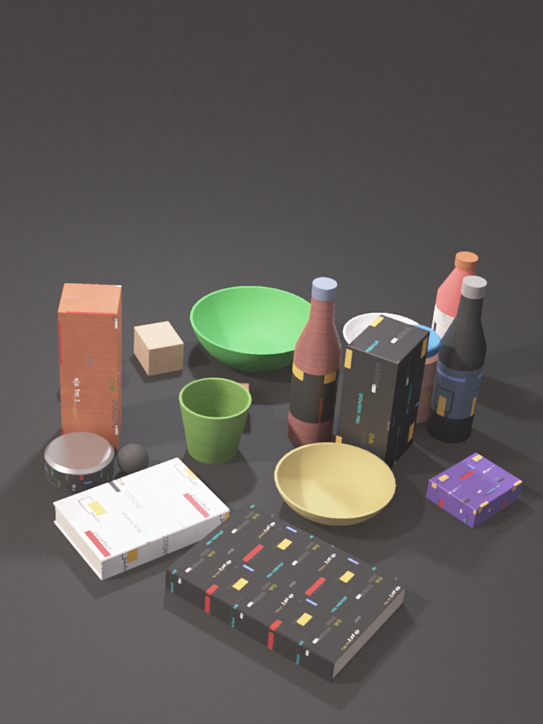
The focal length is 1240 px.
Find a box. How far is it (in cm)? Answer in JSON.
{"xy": [91, 360], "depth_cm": 150.8}
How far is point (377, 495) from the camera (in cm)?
152.3
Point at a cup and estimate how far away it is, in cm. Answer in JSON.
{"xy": [211, 431], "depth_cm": 154.0}
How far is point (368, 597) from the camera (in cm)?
135.1
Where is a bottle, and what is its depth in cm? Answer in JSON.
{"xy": [459, 368], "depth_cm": 158.7}
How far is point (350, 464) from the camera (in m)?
1.56
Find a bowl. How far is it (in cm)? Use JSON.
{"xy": [334, 483], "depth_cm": 155.6}
